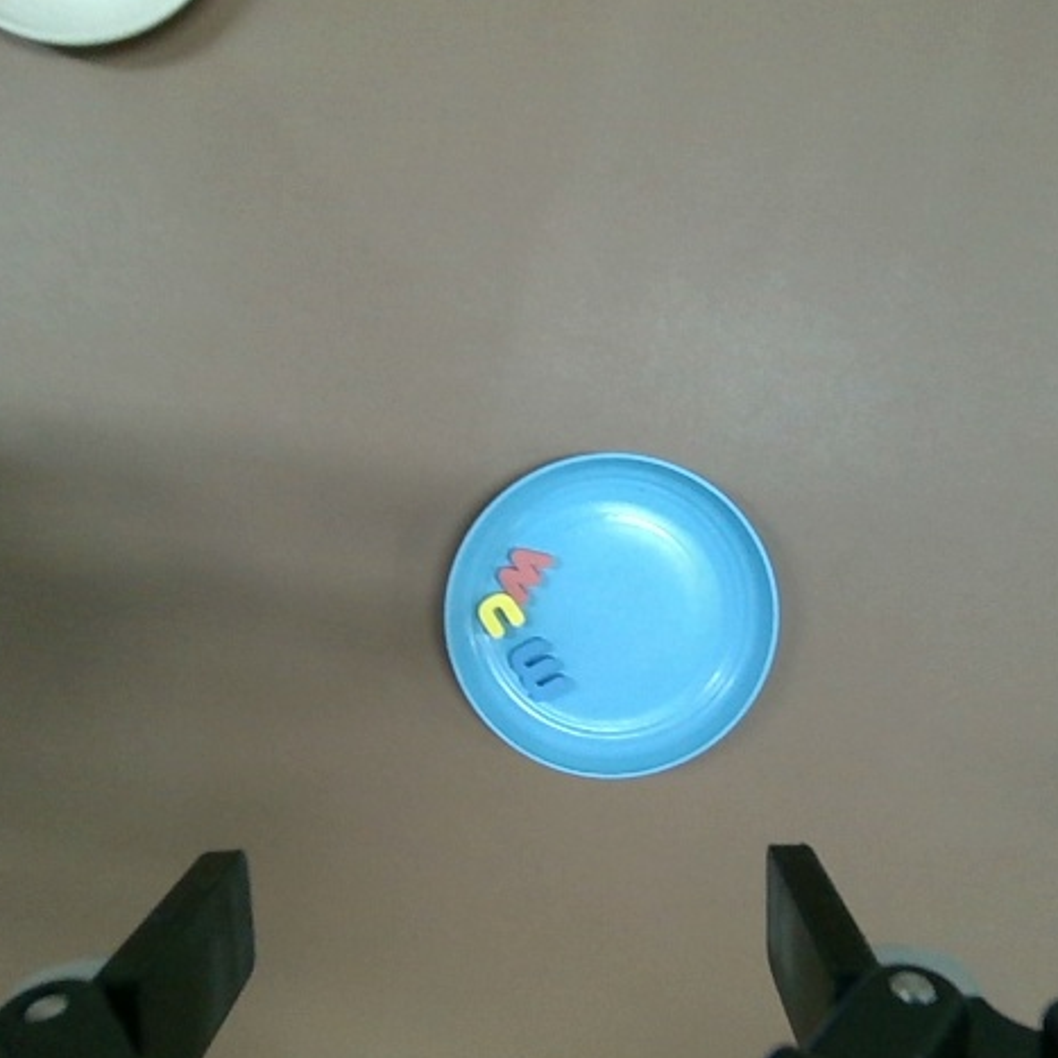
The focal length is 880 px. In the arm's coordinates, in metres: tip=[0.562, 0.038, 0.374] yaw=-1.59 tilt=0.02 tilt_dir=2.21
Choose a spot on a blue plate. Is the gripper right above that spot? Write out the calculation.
Blue plate: at (612, 606)
Where the gripper would land: (557, 558)
Error right in the image: about 0.034 m
Error up in the image: about -0.030 m
Image right, in the arm's axes = (cos(yaw), sin(yaw)) = (cos(-1.59), sin(-1.59)) = (-0.019, -1.000)
Image up, in the arm's axes = (-sin(yaw), cos(yaw)) = (1.000, -0.019)
Move = error right * image right + error up * image up = 0.034 * (-0.019, -1.000) + (-0.030) * (1.000, -0.019) = (-0.031, -0.033) m
New position = tip + move = (0.562, 0.038) + (-0.031, -0.033) = (0.531, 0.005) m
Distance to move = sqrt((-0.031)^2 + (-0.033)^2) = 0.045 m
Lined up (within 0.02 m)? 0.045 >= 0.02, so no
